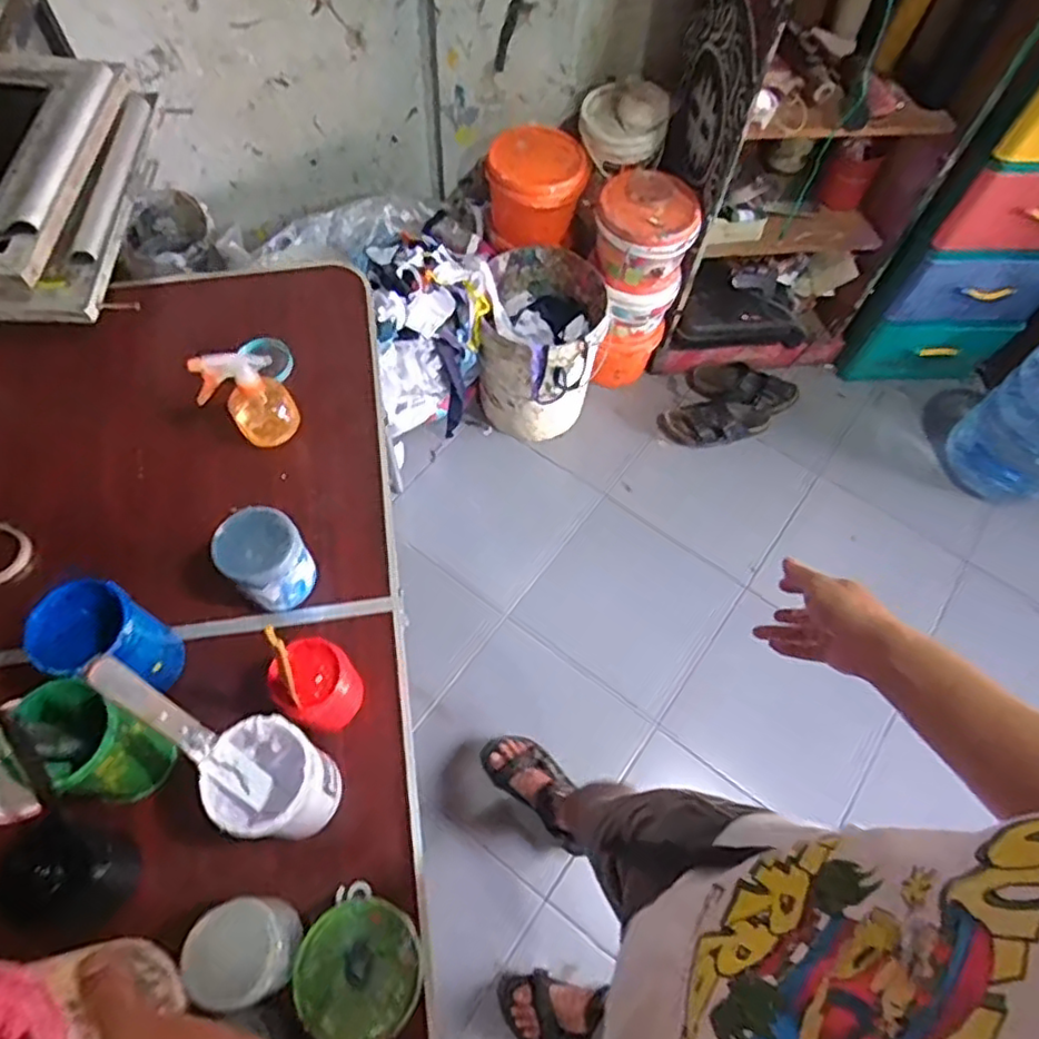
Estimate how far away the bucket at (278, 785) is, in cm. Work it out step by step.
Opposite edges: (197, 779), (343, 780)
Actual size ≈ 14.7 cm
Size in the image = √((343 - 197)² + (780 - 779)²) = 146 px
Focal length ≈ 690 px
Depth = focal length × actual size / size in the image = 690 × 14.7 / 146 = 69.5 cm
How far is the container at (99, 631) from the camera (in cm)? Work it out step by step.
Opposite edges: (24, 624), (185, 646)
Actual size ≈ 17.5 cm
Size in the image = √((185 - 24)² + (646 - 624)²) = 162 px
Depth = focal length × actual size / size in the image = 690 × 17.5 / 162 = 74.5 cm
